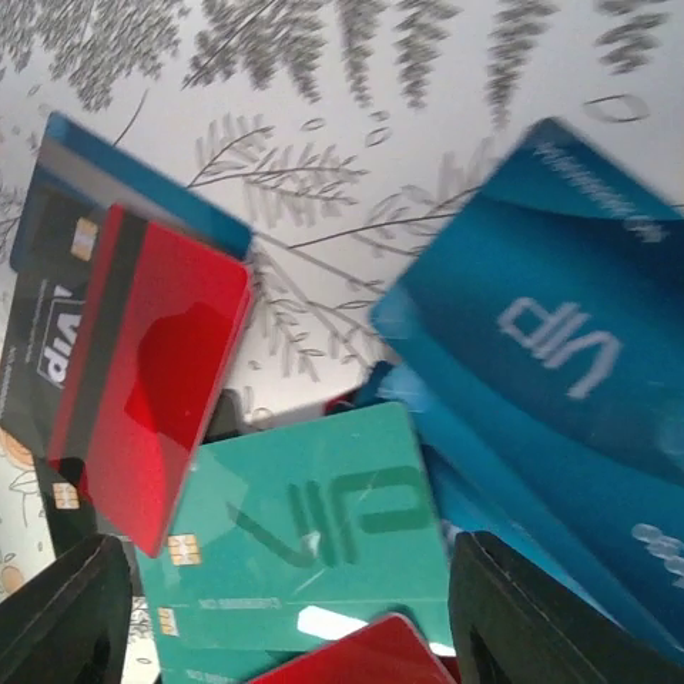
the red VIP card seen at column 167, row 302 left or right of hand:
left
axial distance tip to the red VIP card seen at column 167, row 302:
0.081 meters
